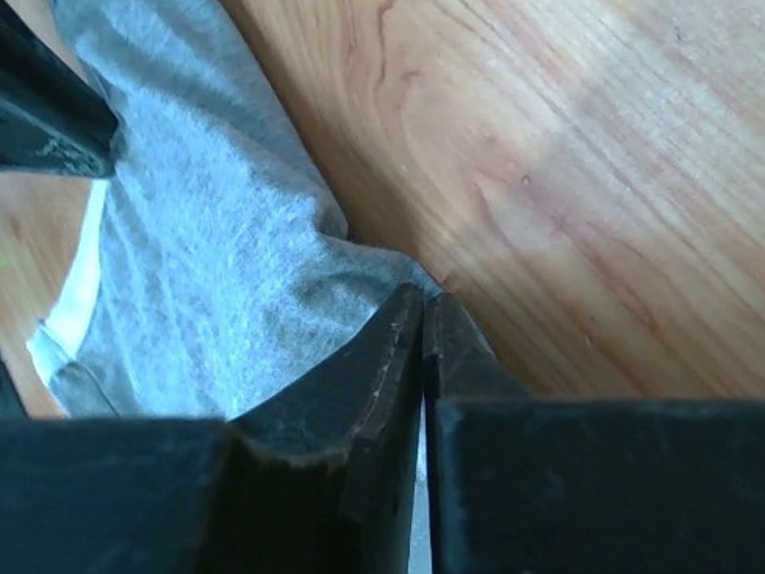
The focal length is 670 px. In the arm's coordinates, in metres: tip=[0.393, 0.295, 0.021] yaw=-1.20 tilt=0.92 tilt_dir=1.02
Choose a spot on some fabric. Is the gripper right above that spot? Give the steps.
Fabric: pixel (221, 287)
Going straight down, the gripper lands at: (441, 294)
Offset right in the image ~ -0.072 m
Offset up in the image ~ -0.008 m
Image right, in the arm's axes = (cos(yaw), sin(yaw)) = (cos(-1.20), sin(-1.20)) = (0.362, -0.932)
Image up, in the arm's axes = (-sin(yaw), cos(yaw)) = (0.932, 0.362)
Move = offset right * image right + offset up * image up = -0.072 * (0.362, -0.932) + (-0.008) * (0.932, 0.362) = (-0.034, 0.064) m
Target = tip + move = (0.393, 0.295) + (-0.034, 0.064) = (0.359, 0.359) m
Distance to move = sqrt((-0.034)**2 + 0.064**2) = 0.072 m
Lined up (within 0.02 m)? 0.072 >= 0.02, so no
